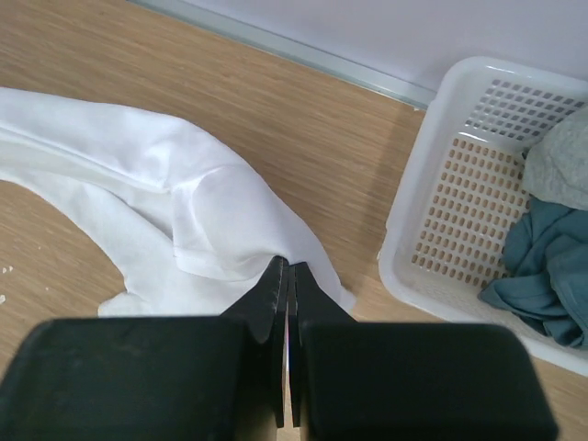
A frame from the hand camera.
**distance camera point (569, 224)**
Approximately 399 millimetres

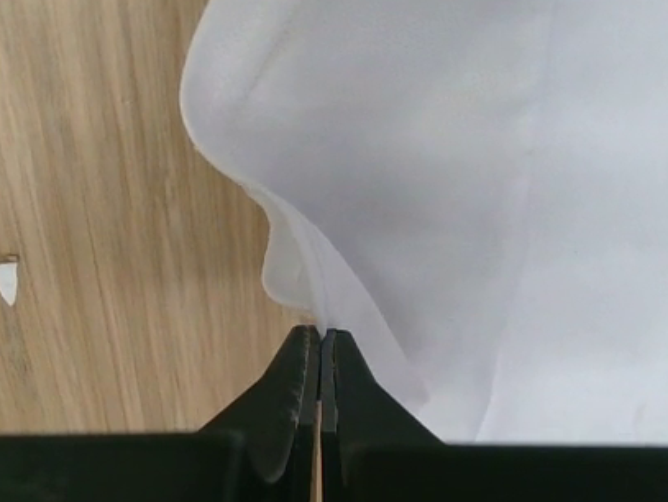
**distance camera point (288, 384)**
Approximately 104 millimetres

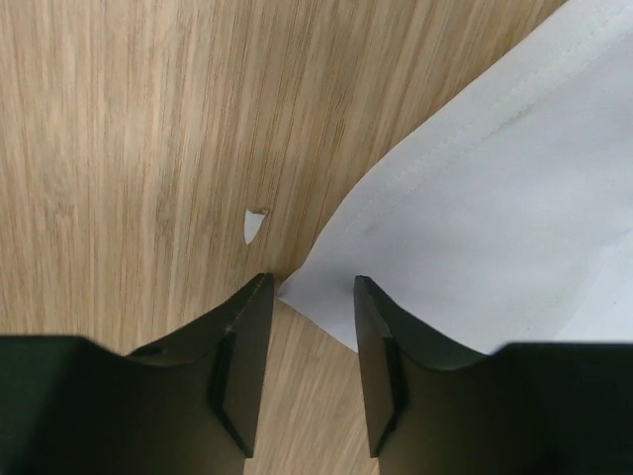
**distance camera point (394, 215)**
Approximately 145 millimetres

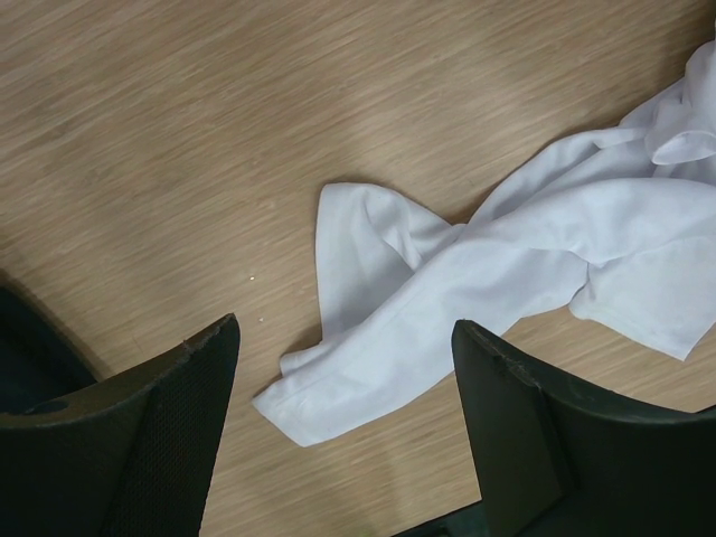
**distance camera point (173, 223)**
Approximately 325 millimetres

